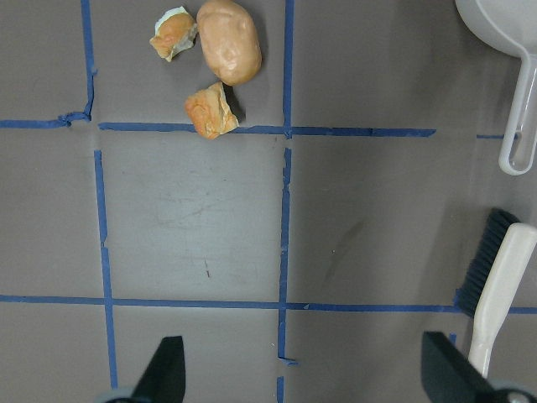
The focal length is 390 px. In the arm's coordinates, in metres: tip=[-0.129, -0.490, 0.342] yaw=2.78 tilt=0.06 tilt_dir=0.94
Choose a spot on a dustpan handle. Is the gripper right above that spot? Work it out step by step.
Dustpan handle: pixel (517, 151)
Going straight down, the gripper lands at: (286, 200)
Offset right in the image ≈ 0.248 m
Offset up in the image ≈ 0.061 m
Image right, in the arm's axes = (cos(yaw), sin(yaw)) = (cos(2.78), sin(2.78)) = (-0.935, 0.354)
Image up, in the arm's axes = (-sin(yaw), cos(yaw)) = (-0.354, -0.935)
Move = offset right * image right + offset up * image up = 0.248 * (-0.935, 0.354) + 0.061 * (-0.354, -0.935) = (-0.253, 0.031) m
Target = tip + move = (-0.129, -0.490) + (-0.253, 0.031) = (-0.382, -0.459) m
Distance to move = sqrt((-0.253)^2 + 0.031^2) = 0.255 m
Lined up (within 0.02 m)? 0.255 >= 0.02, so no
